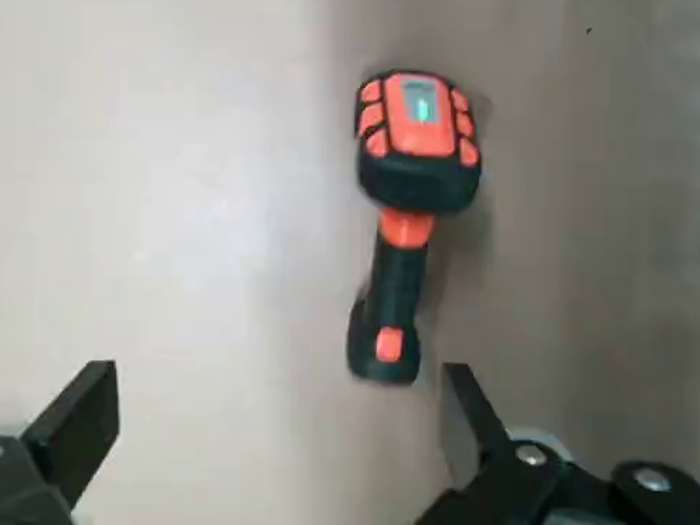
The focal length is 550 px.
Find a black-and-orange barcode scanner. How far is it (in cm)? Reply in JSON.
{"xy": [417, 159], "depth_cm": 29.0}
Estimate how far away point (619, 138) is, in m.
0.37
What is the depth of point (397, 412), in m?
0.45
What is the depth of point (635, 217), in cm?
38.8
